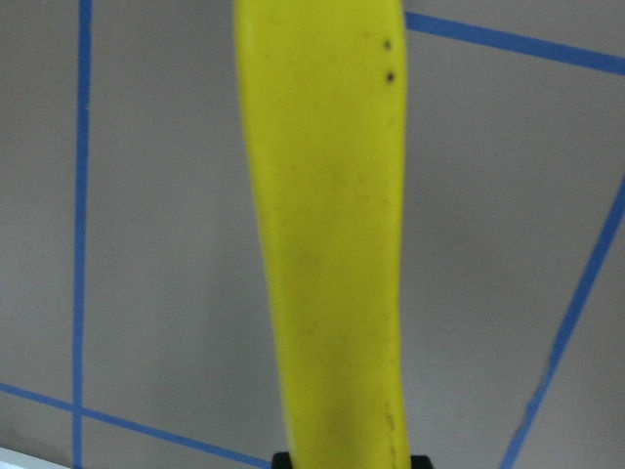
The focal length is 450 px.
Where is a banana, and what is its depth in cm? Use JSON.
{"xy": [322, 63], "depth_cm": 10.2}
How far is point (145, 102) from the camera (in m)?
0.338
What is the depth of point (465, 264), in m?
0.344
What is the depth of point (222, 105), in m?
0.331
